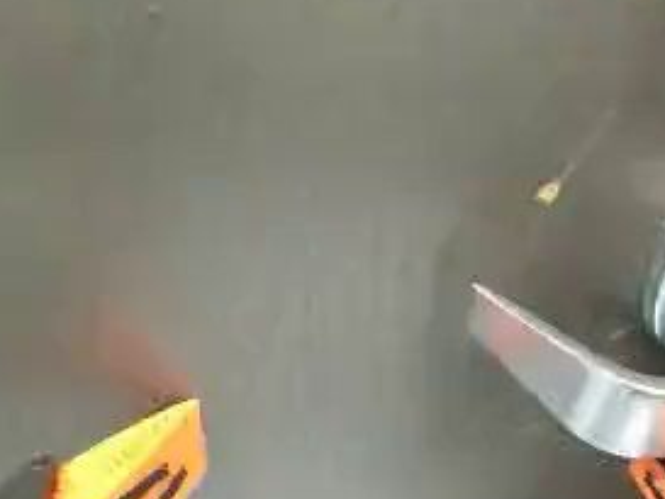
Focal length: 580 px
<question>From the camera, how far is point (196, 383)? Answer in centimetres. Reply in plain English.</question>
<answer>Roughly 26.9 centimetres.</answer>
<question>What's the camera depth reading for point (6, 354)? Answer in centimetres. Reply in plain English.</question>
<answer>About 24.5 centimetres from the camera.</answer>
<question>Point (342, 37) or point (295, 388): which one is nearer the camera? Reply in plain English.</question>
<answer>Point (342, 37) sits closer.</answer>
<question>Pick the nearer of point (415, 380) and point (164, 144). Reply in plain English.</question>
<answer>Point (164, 144) is the nearer one.</answer>
<question>Find the depth of point (13, 266). Answer in centimetres. Reply in plain English.</question>
<answer>Approximately 23.3 centimetres.</answer>
